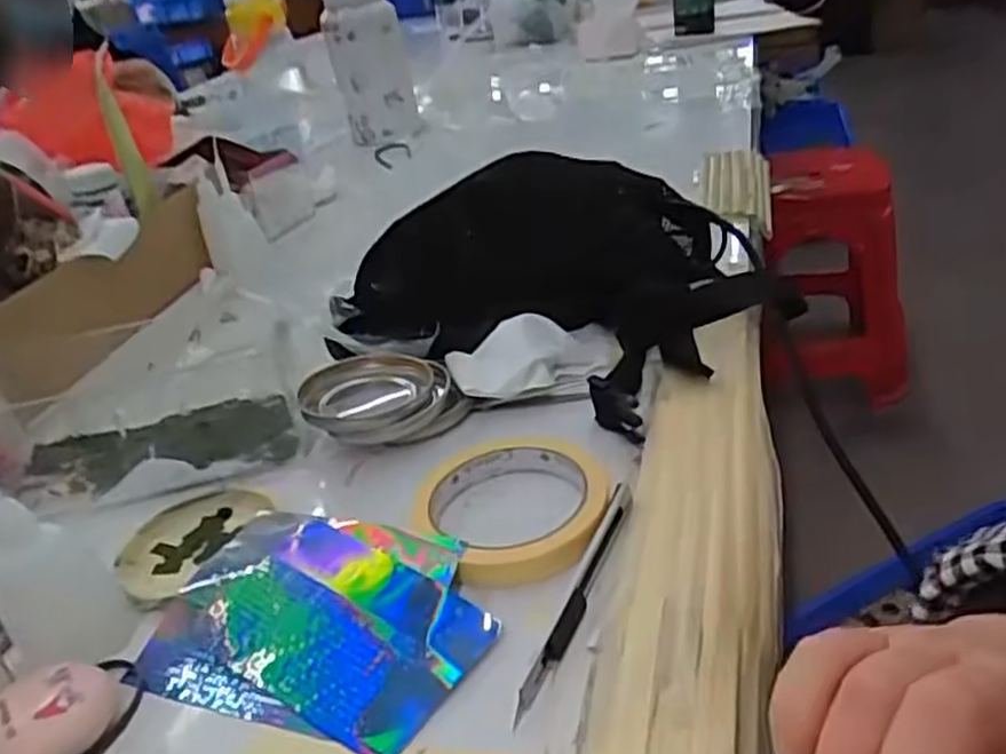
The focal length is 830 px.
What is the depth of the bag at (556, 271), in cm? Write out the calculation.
Opposite edges: (369, 248), (712, 373)
Physical size parallel to the image plane ≈ 25.3 cm
Size in the image = √((712 − 369)² + (373 − 248)²) = 365 px
Distance = focal length × physical size / size in the image = 830 × 25.3 / 365 = 57.5 cm
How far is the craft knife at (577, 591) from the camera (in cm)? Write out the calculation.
Opposite edges: (630, 488), (516, 726)
Physical size parallel to the image plane ≈ 11.6 cm
Size in the image = √((630 − 516)² + (726 − 488)²) = 264 px
Distance = focal length × physical size / size in the image = 830 × 11.6 / 264 = 36.5 cm
